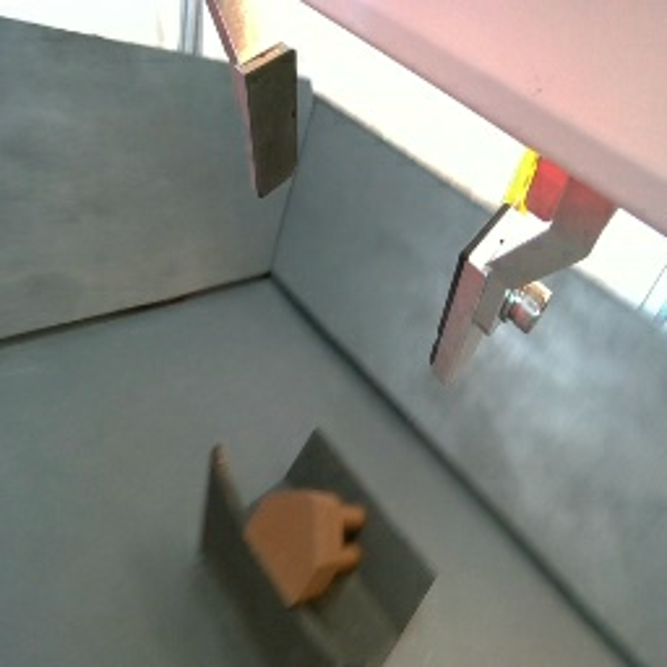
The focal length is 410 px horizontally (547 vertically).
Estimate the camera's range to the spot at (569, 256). About 3.4 inches.
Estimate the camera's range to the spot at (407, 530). About 13.2 inches.
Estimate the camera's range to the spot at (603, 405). About 14.5 inches.
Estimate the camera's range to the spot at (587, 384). About 14.8 inches.
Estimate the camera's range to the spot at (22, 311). About 13.5 inches.
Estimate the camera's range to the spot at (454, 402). About 16.0 inches.
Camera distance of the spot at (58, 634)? About 8.7 inches.
